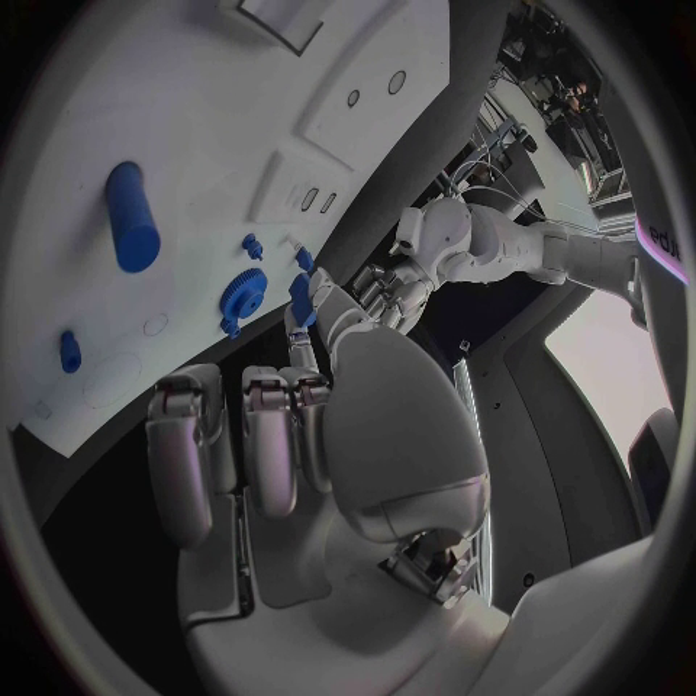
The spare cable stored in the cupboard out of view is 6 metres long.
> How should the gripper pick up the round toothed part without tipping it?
Grip it gently by opposite sides of its rim and keep it level as you lift.
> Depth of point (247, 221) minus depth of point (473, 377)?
-2389 mm
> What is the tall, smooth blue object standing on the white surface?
A blue cylinder
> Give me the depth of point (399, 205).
465 mm
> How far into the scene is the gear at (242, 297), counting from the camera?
196 mm
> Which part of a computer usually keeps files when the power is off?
The storage drive
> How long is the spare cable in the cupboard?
The spare cable is 6 metres long.
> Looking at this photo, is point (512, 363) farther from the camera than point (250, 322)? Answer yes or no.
yes
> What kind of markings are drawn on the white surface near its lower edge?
Faint circular outlines
